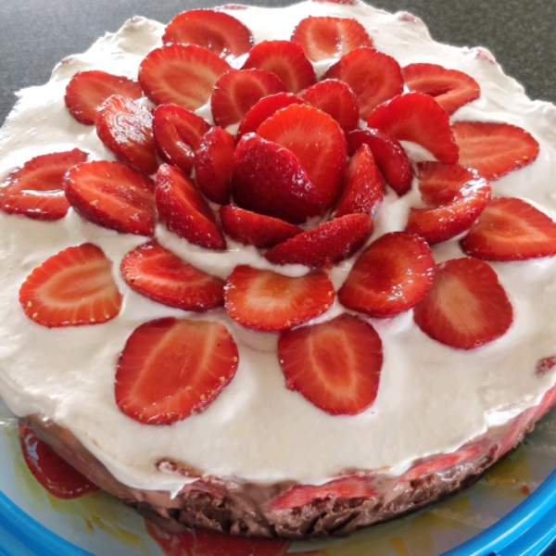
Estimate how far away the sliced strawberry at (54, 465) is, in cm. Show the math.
Endpoints: (18, 423), (95, 490)
Physical size ~ 4.2 cm
Size in the image = sqrt((95 - 18)**2 + (490 - 423)**2) = 102 px
Focal length ~ 810 px
Depth = focal length * physical size / size in the image = 810 * 4.2 / 102 = 33.4 cm
